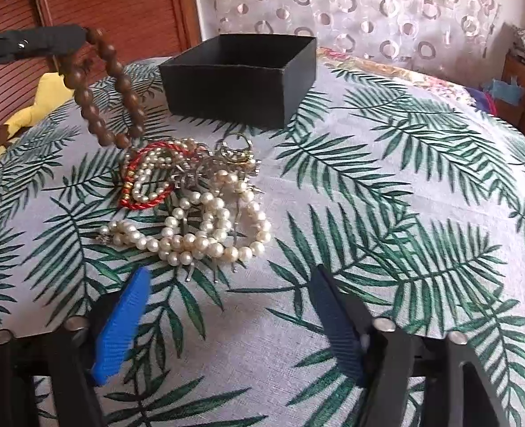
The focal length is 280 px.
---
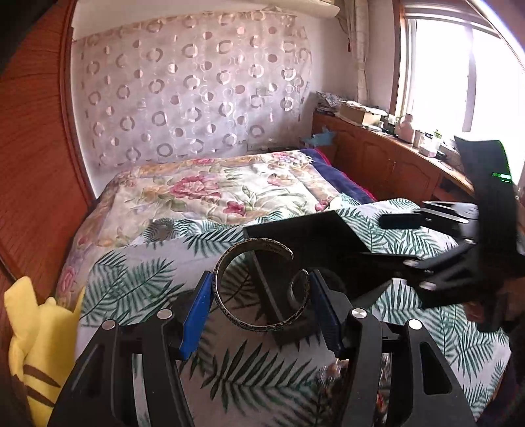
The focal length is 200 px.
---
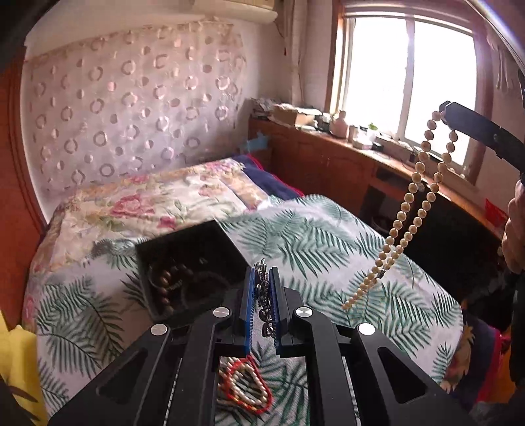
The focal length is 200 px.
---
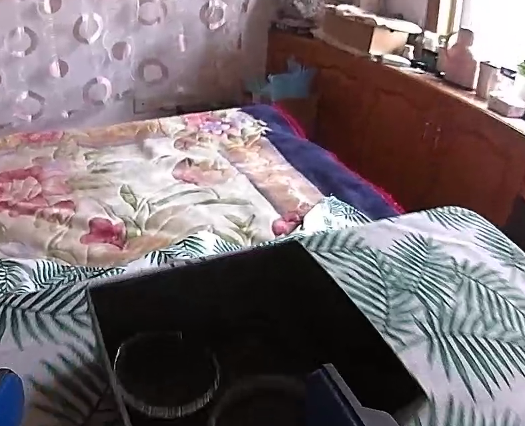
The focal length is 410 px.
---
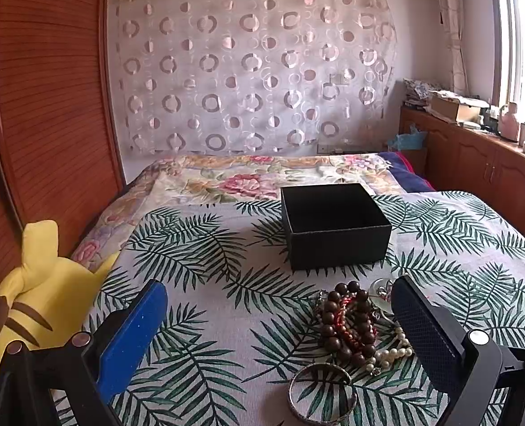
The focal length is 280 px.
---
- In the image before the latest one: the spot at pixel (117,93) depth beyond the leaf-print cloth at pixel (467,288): 1.571 metres
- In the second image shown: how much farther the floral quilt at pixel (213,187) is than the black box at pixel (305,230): 0.740 metres
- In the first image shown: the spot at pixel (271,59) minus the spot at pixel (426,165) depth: 0.101 metres
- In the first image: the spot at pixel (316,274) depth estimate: 0.114 metres
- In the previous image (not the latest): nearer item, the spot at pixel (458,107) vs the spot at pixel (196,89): The spot at pixel (458,107)
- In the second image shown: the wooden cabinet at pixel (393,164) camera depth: 1.230 metres
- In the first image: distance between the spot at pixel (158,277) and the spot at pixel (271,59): 0.281 metres
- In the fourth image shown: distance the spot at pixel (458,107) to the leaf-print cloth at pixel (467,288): 1.200 metres
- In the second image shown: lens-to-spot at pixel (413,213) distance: 0.171 metres
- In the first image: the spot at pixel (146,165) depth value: 0.199 metres
